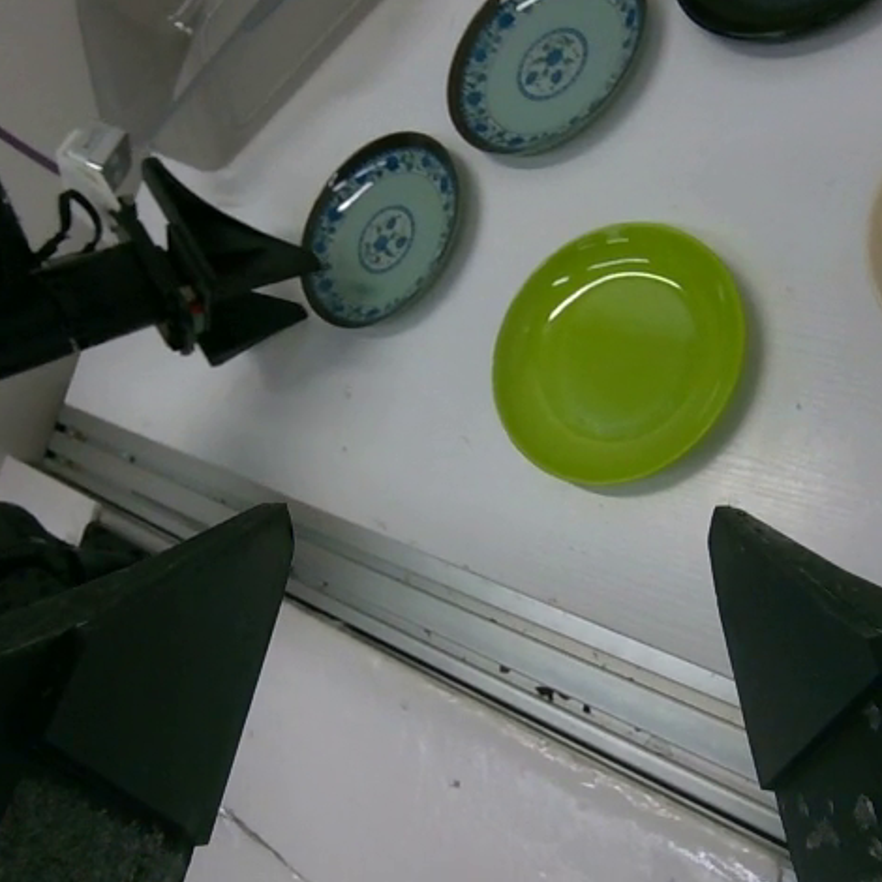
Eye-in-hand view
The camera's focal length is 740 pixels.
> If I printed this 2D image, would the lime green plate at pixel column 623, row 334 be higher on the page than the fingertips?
Yes
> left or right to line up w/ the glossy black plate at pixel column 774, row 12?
Right
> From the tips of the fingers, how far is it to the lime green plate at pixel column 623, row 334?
28.5 cm
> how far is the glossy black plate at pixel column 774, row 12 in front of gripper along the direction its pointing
36.2 cm
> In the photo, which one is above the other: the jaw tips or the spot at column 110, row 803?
The jaw tips
